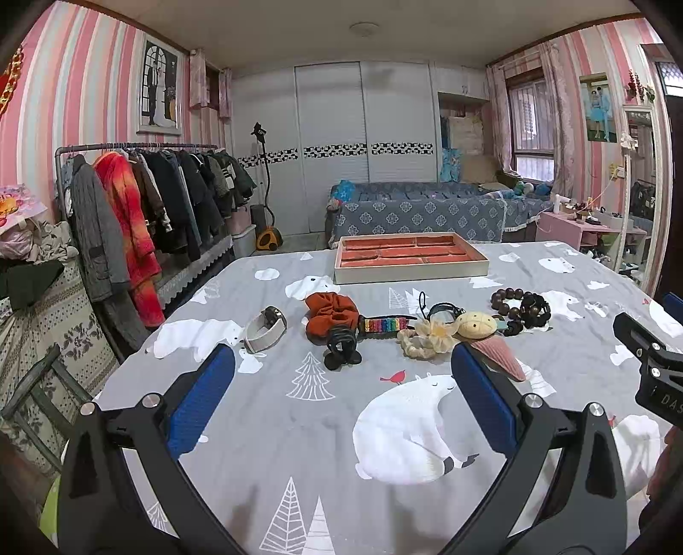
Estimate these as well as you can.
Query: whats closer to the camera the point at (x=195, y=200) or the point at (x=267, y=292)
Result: Should be the point at (x=267, y=292).
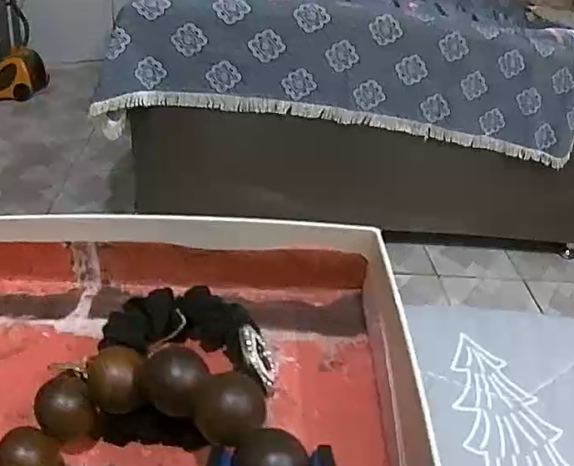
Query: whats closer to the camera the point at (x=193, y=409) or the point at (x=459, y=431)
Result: Should be the point at (x=193, y=409).
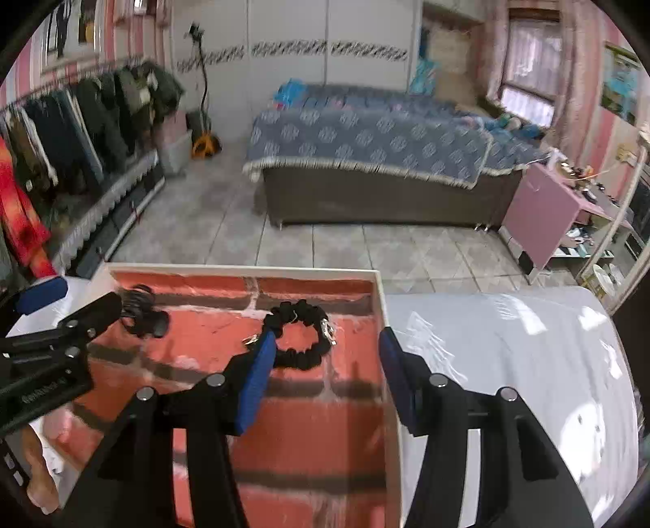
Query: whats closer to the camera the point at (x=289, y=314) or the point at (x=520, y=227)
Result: Should be the point at (x=289, y=314).
